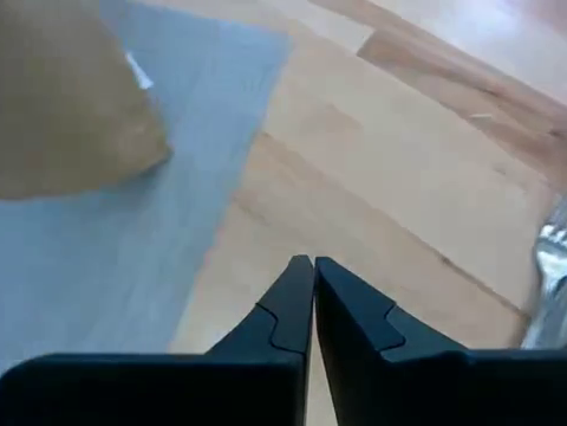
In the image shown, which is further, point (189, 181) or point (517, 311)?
point (189, 181)

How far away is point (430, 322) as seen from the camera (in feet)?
0.799

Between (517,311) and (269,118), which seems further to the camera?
(269,118)

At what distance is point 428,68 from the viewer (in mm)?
288

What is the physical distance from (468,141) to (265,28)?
0.600 ft

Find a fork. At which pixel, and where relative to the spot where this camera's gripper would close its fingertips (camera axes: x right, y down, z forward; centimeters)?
(559,266), offset (16.2, 1.5, 13.0)

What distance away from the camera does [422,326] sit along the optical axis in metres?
0.067

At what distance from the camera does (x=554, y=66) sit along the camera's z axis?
0.274 meters

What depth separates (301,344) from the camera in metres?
0.061

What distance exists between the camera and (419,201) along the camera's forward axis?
0.264m

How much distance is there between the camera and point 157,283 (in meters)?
0.273

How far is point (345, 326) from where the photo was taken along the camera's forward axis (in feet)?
0.237

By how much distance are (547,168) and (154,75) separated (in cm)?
30.4

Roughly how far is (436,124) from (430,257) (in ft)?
0.316

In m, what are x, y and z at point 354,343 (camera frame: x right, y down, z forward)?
(0.013, 0.023, 0.067)

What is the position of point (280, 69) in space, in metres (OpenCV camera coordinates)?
(-0.002, -0.113, 0.304)

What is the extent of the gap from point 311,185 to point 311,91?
0.075 m

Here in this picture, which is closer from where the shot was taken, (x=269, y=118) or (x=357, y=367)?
(x=357, y=367)
